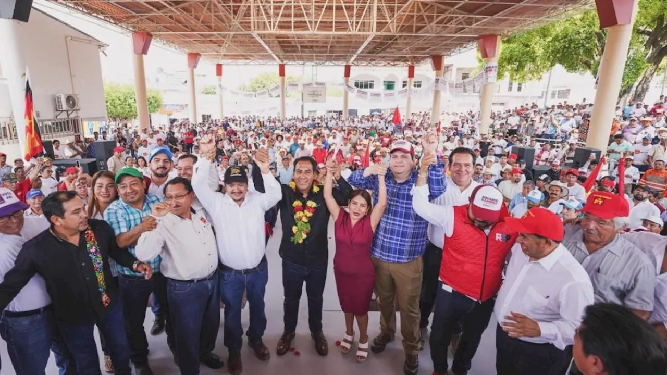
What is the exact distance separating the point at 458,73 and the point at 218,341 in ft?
134

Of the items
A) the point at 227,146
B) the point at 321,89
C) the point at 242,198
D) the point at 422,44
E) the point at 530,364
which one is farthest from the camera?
the point at 321,89

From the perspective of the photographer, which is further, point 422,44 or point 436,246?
point 422,44

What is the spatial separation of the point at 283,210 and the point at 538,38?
2083 cm

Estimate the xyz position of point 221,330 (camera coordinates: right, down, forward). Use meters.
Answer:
(-1.08, 1.39, 3.33)

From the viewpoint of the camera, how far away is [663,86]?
831 inches

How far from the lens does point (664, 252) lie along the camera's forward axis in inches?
81.0

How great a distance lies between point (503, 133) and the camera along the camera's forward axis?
16.0m

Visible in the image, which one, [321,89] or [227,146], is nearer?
[227,146]

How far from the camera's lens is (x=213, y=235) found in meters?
2.58

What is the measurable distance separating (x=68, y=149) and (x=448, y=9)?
13.4 meters

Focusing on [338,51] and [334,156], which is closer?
[334,156]

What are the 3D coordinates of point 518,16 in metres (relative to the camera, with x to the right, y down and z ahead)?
(6.75, -6.24, 12.55)

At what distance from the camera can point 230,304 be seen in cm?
271

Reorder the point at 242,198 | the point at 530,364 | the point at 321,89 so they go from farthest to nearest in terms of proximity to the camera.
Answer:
the point at 321,89 → the point at 242,198 → the point at 530,364

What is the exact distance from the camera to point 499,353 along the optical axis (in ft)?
7.32

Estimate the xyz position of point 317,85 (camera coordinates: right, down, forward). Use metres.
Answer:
(-1.06, -6.85, 22.97)

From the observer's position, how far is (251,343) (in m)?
3.00

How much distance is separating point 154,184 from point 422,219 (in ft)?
9.05

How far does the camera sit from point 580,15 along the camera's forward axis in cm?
1647

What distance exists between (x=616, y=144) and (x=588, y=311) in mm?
9978

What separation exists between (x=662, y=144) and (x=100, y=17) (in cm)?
1818

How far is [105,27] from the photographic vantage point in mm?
13953
